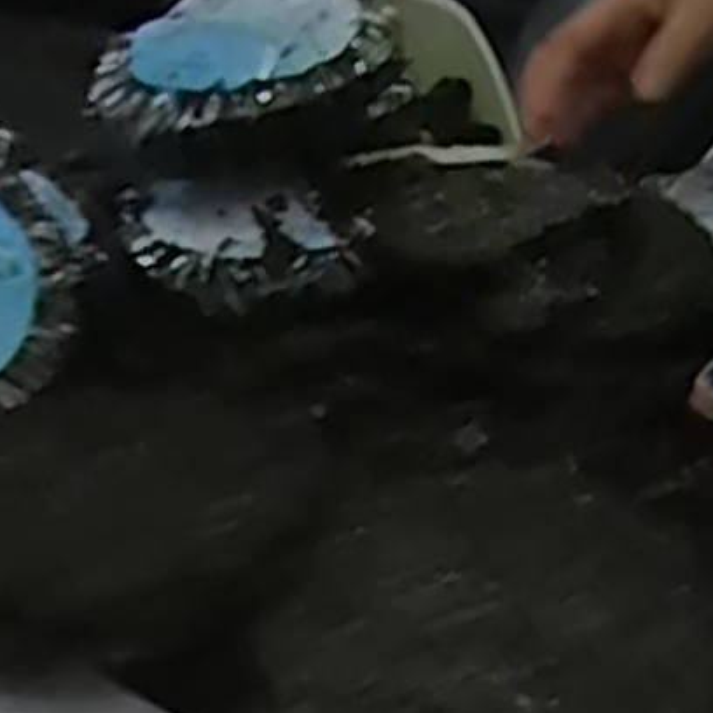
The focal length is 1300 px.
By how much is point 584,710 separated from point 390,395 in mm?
268

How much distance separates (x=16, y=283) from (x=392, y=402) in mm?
215

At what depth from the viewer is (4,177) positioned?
768 millimetres

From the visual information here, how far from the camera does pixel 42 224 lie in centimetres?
73.3

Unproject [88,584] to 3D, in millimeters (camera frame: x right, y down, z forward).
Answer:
(-111, 94, 532)

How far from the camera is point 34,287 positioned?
2.406ft

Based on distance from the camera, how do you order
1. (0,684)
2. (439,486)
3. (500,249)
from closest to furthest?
(0,684)
(439,486)
(500,249)

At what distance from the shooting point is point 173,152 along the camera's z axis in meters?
0.820

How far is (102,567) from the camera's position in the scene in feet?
1.738

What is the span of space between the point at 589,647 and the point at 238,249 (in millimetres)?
384

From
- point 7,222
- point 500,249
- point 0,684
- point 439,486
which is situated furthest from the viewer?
point 500,249

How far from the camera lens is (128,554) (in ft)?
1.743

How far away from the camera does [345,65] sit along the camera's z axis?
2.665ft

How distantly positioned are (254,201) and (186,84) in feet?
0.270

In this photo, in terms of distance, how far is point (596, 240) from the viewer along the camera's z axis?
832mm

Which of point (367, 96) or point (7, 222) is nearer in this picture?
point (7, 222)

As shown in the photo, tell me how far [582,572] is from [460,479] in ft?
0.314

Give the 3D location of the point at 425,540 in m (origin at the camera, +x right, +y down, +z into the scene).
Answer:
(0.032, 0.086, 0.602)

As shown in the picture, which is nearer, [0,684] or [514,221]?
[0,684]

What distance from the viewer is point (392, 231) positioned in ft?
2.708

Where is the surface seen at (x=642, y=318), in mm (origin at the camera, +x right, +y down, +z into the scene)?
(168, -22, 771)

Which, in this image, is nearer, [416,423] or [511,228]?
[416,423]

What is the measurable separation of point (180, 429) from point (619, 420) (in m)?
0.243
